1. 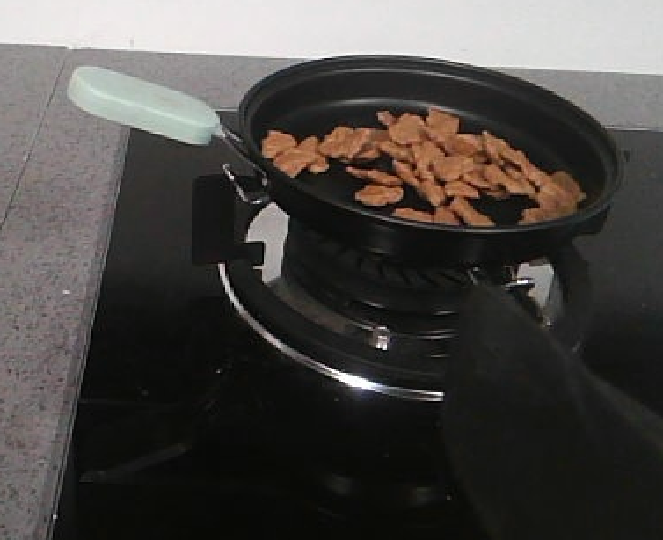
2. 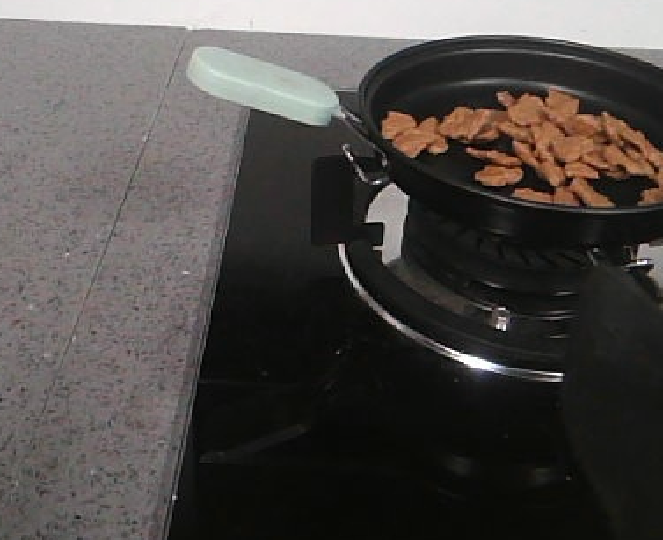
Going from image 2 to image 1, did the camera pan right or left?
right
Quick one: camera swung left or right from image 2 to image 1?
right
